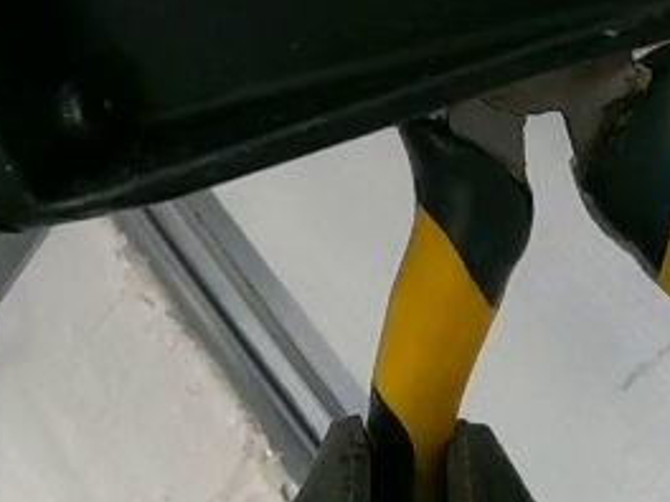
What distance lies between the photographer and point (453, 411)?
132 millimetres

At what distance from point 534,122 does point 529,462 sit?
0.339ft

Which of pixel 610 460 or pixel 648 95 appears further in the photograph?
pixel 610 460

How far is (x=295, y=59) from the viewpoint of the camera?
102 millimetres

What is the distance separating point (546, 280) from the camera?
11.50 inches

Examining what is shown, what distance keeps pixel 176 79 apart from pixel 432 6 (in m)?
0.028

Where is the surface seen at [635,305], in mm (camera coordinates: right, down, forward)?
(86, 16, 278)

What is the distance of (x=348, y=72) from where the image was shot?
0.102m

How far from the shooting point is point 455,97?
100 millimetres

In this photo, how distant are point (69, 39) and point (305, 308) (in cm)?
24.4

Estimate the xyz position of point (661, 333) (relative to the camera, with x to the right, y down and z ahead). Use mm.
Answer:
(92, 23, 275)

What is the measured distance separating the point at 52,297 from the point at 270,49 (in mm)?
323

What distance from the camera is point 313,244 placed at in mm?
339

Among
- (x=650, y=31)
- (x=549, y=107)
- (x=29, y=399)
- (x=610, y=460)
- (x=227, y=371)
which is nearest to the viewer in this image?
(x=650, y=31)

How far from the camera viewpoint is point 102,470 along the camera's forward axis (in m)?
0.400

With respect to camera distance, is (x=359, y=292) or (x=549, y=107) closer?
(x=549, y=107)

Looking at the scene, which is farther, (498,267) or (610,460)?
(610,460)

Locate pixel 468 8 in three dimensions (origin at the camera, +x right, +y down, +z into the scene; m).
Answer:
(0.013, -0.023, 0.097)

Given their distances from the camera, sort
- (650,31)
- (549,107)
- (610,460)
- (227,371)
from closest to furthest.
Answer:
(650,31) < (549,107) < (610,460) < (227,371)

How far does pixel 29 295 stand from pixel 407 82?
34.1cm

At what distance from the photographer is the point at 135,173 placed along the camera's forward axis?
0.344 ft

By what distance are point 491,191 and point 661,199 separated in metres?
0.022

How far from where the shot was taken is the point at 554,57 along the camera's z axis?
9.7 centimetres
